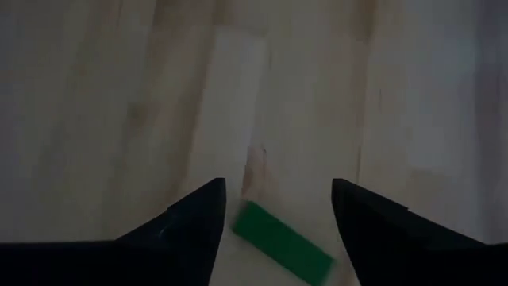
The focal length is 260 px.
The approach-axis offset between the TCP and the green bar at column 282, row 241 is 5.0 centimetres.
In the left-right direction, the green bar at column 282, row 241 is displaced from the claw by 0.8 centimetres to the right.
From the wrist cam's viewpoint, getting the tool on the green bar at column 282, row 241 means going down.
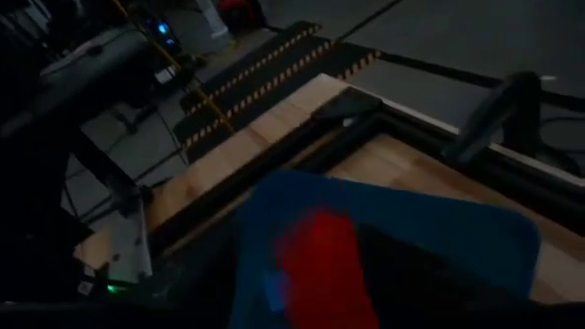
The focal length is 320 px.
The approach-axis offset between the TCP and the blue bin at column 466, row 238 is 6.2 centimetres.
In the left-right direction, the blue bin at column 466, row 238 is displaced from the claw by 10.0 centimetres to the right.
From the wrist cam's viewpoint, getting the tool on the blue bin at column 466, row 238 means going down.
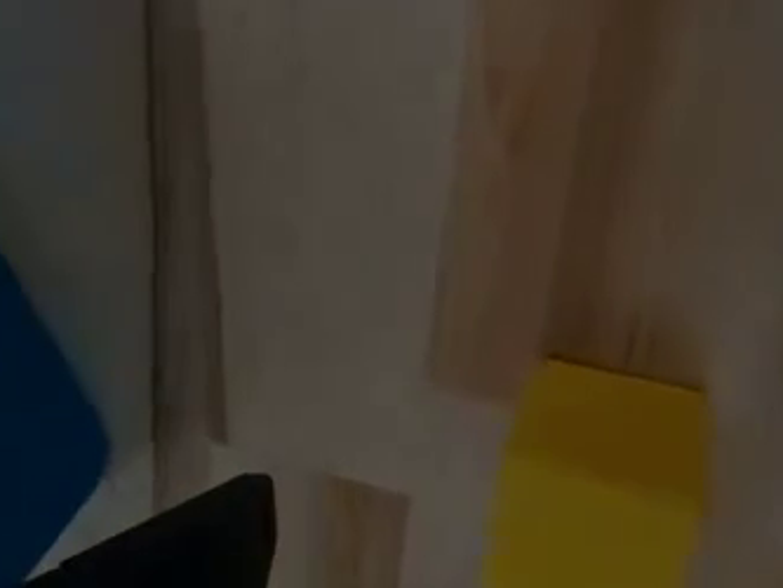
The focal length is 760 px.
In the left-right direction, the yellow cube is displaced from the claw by 0.8 centimetres to the right.
